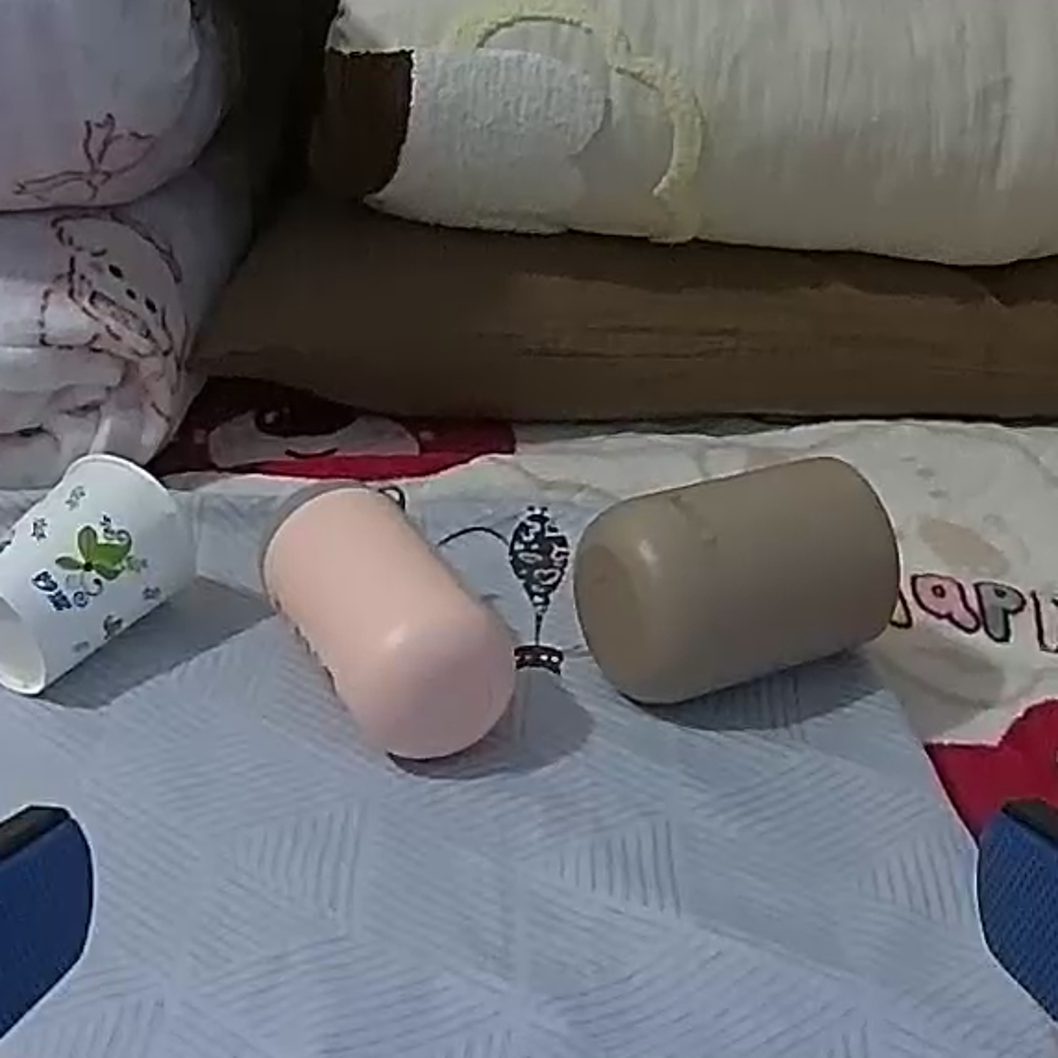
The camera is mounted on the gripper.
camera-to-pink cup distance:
18.0 inches
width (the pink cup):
2.2 inches
